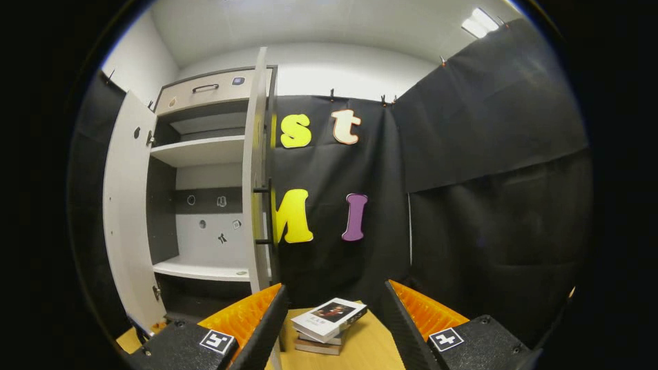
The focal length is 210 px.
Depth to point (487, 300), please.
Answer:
About 59.4 cm.
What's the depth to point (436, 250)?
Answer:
Roughly 99.7 cm from the viewpoint.
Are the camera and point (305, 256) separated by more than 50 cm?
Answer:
Yes.
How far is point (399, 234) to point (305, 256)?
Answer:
Roughly 57.5 cm in a straight line.
